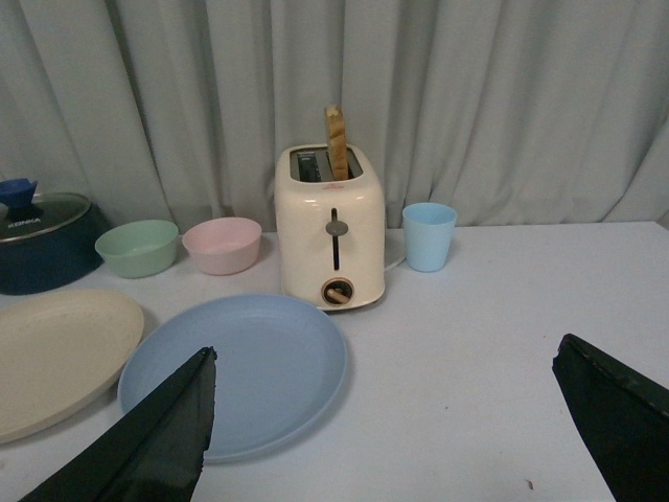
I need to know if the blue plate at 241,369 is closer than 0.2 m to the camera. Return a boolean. False
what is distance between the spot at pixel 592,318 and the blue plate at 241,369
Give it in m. Looks like 0.432 m.
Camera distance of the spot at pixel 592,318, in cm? Maybe 52.0 cm.
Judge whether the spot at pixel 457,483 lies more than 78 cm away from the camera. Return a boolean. False
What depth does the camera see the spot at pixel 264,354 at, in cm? 46.4 cm from the camera.
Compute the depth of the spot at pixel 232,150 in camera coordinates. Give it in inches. It's 24.5 in away.
